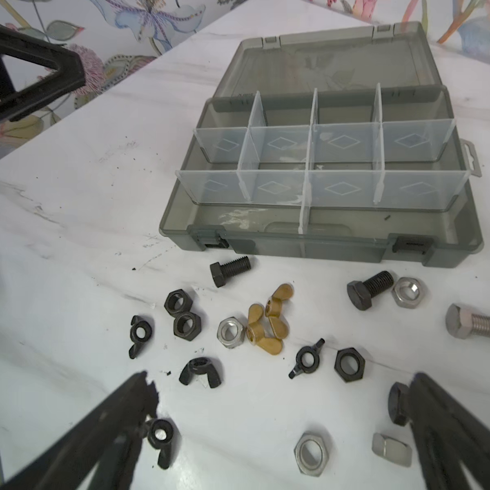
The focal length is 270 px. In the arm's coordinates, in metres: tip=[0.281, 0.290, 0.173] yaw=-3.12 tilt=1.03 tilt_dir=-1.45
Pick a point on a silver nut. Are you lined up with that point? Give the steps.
Silver nut: pixel (230, 334)
Spot straight below the gripper: (303, 401)
Offset right in the image: about -0.068 m
Offset up in the image: about 0.054 m
Image right, in the arm's axes = (cos(yaw), sin(yaw)) = (cos(-3.12), sin(-3.12)) = (-1.000, -0.022)
Image up, in the arm's axes = (-sin(yaw), cos(yaw)) = (0.022, -1.000)
Move = offset right * image right + offset up * image up = -0.068 * (-1.000, -0.022) + 0.054 * (0.022, -1.000) = (0.069, -0.053) m
New position = tip + move = (0.281, 0.290) + (0.069, -0.053) = (0.350, 0.237) m
Length of the move = sqrt(0.069^2 + (-0.053)^2) = 0.087 m
Lined up (within 0.02 m)? 0.087 >= 0.02, so no
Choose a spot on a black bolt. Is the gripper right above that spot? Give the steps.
Black bolt: pixel (361, 291)
Spot straight below the gripper: (303, 401)
Offset right in the image: about 0.058 m
Offset up in the image: about 0.078 m
Image right, in the arm's axes = (cos(yaw), sin(yaw)) = (cos(-3.12), sin(-3.12)) = (-1.000, -0.022)
Image up, in the arm's axes = (-sin(yaw), cos(yaw)) = (0.022, -1.000)
Move = offset right * image right + offset up * image up = 0.058 * (-1.000, -0.022) + 0.078 * (0.022, -1.000) = (-0.056, -0.079) m
New position = tip + move = (0.281, 0.290) + (-0.056, -0.079) = (0.225, 0.211) m
Length of the move = sqrt((-0.056)^2 + (-0.079)^2) = 0.097 m
Lined up (within 0.02 m)? 0.097 >= 0.02, so no
